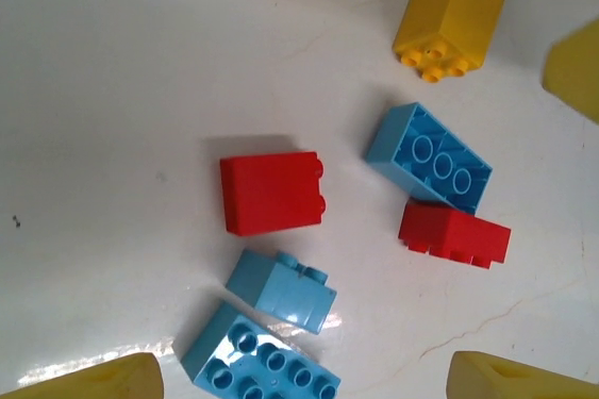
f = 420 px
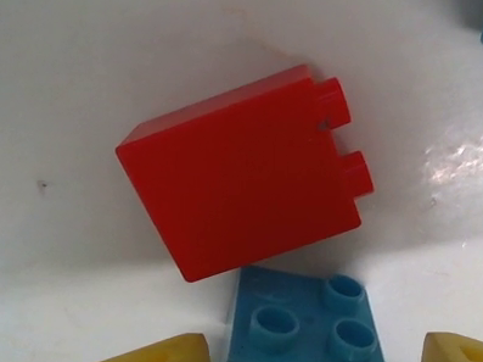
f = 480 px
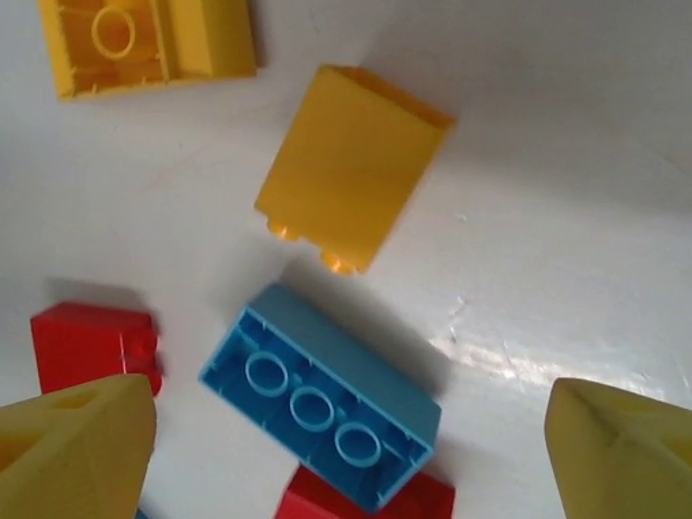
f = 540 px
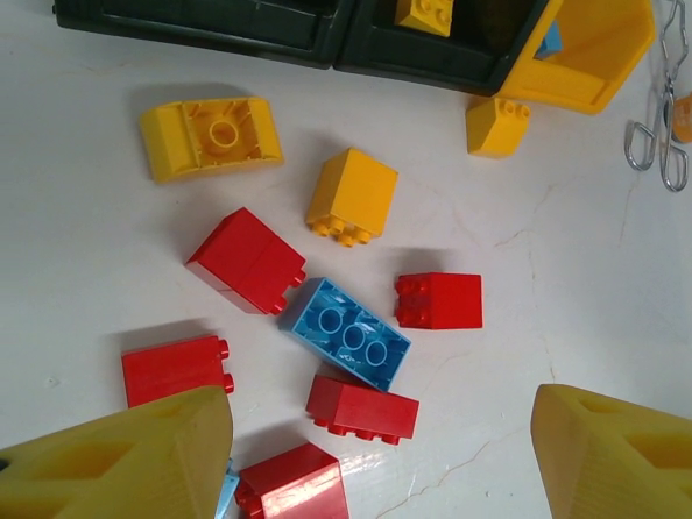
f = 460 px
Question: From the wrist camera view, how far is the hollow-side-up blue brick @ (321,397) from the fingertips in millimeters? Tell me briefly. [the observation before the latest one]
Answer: I'd put it at 57mm.

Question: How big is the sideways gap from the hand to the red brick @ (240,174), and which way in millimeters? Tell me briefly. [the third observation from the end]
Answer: My estimate is 14mm left.

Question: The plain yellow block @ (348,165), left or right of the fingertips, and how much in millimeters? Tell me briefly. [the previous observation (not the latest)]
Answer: 1mm left, approximately.

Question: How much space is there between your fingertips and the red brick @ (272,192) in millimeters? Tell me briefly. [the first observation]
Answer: The gap is 89mm.

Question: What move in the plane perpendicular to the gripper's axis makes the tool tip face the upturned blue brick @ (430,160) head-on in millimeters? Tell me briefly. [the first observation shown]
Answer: The offset is 62mm right and 10mm up.

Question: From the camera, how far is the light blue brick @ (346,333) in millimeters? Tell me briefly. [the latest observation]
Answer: Around 241mm.

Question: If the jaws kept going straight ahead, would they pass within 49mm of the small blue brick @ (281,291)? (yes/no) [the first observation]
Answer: yes

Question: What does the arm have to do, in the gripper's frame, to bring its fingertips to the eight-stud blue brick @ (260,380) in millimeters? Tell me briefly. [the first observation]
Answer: The move is 17mm left, 62mm down and 56mm forward.

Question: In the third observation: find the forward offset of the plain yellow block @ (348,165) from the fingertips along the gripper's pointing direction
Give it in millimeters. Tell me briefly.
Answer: 43mm.

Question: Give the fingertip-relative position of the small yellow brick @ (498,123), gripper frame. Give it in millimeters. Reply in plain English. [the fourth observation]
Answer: To get to the small yellow brick @ (498,123): 79mm right, 9mm up and 239mm forward.

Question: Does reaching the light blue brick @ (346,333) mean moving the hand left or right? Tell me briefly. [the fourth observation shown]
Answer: Confirmed: left.

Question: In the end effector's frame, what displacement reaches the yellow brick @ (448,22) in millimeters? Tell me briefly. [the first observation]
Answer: 65mm right, 70mm up and 136mm forward from the fingertips.

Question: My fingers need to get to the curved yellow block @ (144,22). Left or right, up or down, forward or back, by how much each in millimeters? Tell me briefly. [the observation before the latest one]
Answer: About 56mm left, 54mm up and 81mm forward.

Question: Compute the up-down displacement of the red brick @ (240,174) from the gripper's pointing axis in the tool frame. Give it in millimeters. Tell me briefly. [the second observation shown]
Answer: 34mm up in the wrist view.

